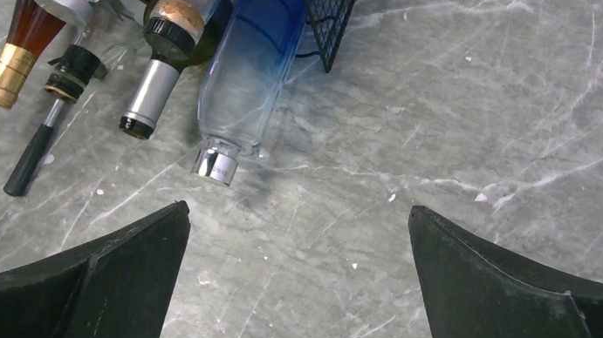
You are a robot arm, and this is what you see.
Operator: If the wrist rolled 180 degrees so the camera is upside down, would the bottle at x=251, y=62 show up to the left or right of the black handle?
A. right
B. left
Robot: B
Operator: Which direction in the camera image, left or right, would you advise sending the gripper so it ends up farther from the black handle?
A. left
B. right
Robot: B
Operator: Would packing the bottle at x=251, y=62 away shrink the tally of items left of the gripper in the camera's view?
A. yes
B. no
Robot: A
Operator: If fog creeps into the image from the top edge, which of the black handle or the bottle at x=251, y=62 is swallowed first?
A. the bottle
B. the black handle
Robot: A
